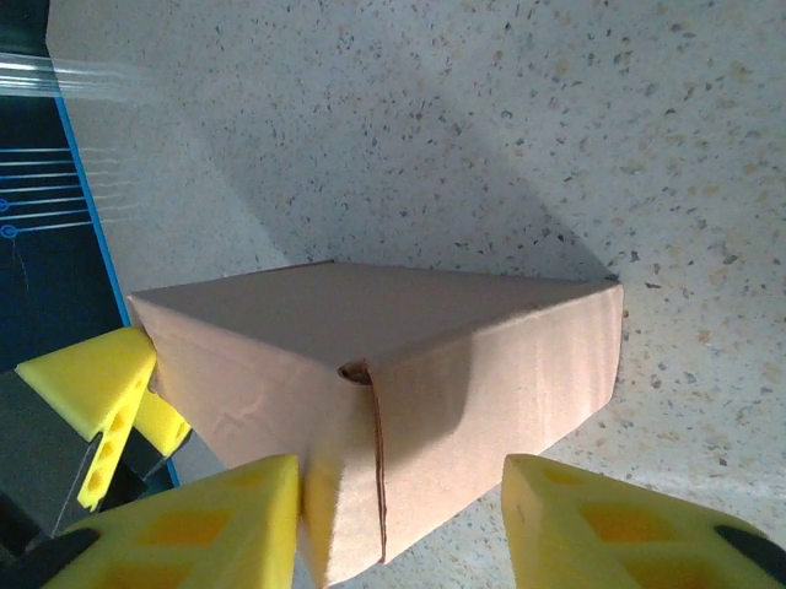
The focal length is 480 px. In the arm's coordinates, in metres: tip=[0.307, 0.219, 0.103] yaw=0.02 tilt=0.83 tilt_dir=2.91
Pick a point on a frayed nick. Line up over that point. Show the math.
Frayed nick: pixel (357, 369)
Spot straight below the gripper: (401, 477)
Offset right in the image ≈ -0.004 m
Offset up in the image ≈ 0.024 m
Image right, in the arm's axes = (cos(yaw), sin(yaw)) = (cos(0.02), sin(0.02)) = (1.000, 0.020)
Image up, in the arm's axes = (-sin(yaw), cos(yaw)) = (-0.020, 1.000)
Move = offset right × image right + offset up × image up = -0.004 × (1.000, 0.020) + 0.024 × (-0.020, 1.000) = (-0.004, 0.024) m
Goal = tip + move = (0.307, 0.219) + (-0.004, 0.024) = (0.303, 0.243) m
Length of the move = √((-0.004)² + 0.024²) = 0.024 m
Lined up already (within 0.02 m)? 0.024 ≥ 0.02, so no
